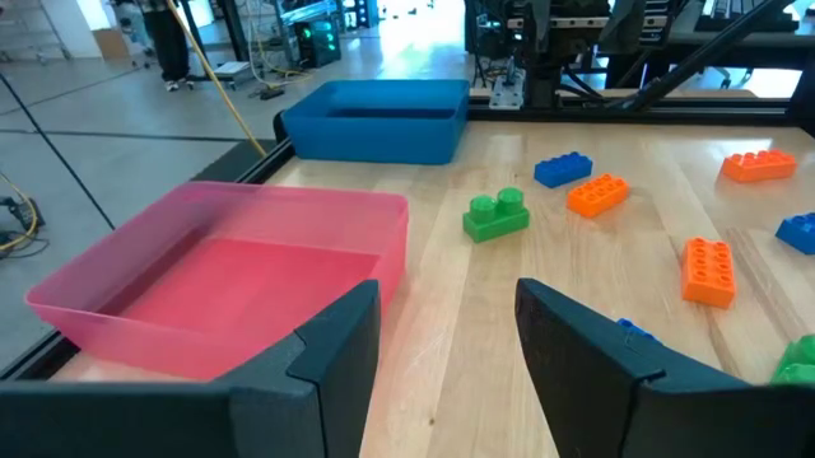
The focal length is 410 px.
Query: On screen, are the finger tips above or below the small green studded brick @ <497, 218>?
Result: In the photo, the finger tips are below the small green studded brick @ <497, 218>.
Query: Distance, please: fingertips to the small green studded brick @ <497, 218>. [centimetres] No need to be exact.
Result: Distance is 33cm.
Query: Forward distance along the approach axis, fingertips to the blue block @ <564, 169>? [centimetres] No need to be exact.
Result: The blue block @ <564, 169> is 40cm ahead.
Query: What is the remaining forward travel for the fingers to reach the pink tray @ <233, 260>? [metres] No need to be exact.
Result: 0.30m more.
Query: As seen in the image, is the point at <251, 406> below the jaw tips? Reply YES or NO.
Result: YES.
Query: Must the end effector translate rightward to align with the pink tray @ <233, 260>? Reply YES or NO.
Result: NO
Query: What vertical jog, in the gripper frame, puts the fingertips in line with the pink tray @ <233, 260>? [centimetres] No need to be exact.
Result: For the arm to point straight at the pink tray @ <233, 260>, its up/down shift in the gripper's frame is 12cm down.
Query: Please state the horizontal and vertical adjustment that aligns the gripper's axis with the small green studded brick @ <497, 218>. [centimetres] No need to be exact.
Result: Move the gripper 8cm right and 7cm down.
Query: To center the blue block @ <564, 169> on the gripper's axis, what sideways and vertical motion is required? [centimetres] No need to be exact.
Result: To line the gripper up with the blue block @ <564, 169> in its own frame, it should move 17cm right and 4cm down.
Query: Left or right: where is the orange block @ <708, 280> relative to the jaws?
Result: right
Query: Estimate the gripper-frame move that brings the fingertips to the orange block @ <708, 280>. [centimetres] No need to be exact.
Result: It's 23cm right, 9cm down and 20cm forward in the gripper's frame.
